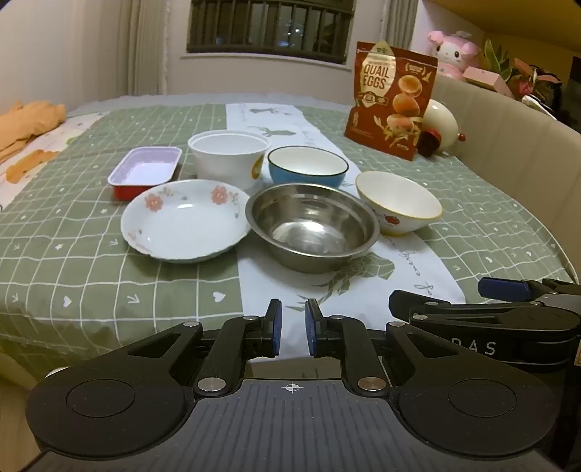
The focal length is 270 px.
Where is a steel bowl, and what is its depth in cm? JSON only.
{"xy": [313, 227], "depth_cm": 39.8}
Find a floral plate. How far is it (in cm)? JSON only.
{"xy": [182, 222], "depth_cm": 37.6}
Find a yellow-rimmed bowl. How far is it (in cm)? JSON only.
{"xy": [384, 190], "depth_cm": 45.6}
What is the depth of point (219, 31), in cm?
176.6
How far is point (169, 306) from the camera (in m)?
0.26
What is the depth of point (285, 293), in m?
0.30
